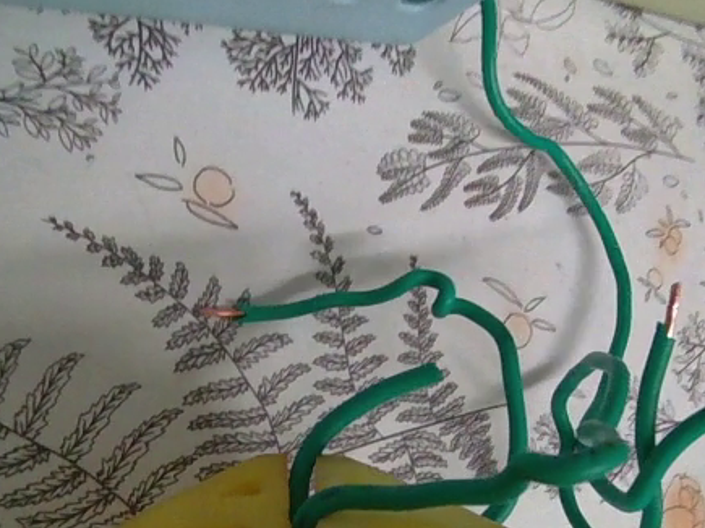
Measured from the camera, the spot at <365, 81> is 13.1 cm away.
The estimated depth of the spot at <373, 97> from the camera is 13.2 cm.
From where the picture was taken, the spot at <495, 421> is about 13.3 cm away.
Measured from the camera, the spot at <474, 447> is 12.9 cm away.
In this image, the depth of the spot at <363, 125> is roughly 12.9 cm.
